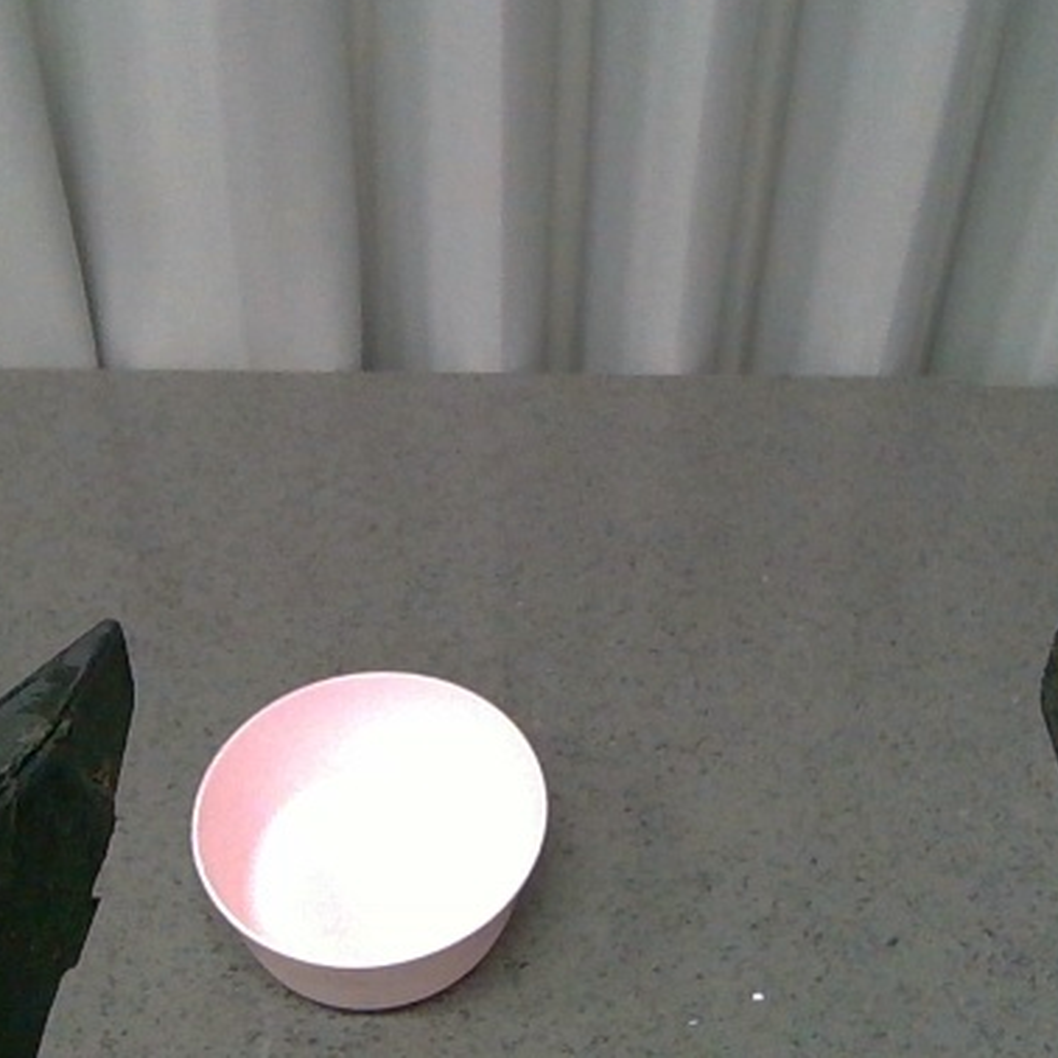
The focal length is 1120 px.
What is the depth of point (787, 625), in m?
0.530
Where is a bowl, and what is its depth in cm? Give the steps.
Location: (370, 818)
Endpoints: (244, 937), (512, 722)
Size in the image = √((512 − 244)² + (937 − 722)²) = 344 px
True size ≈ 12.0 cm
Distance from the camera = focal length × true size / size in the image = 1120 × 12.0 / 344 = 39.1 cm
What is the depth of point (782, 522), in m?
0.604
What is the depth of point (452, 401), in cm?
71.2
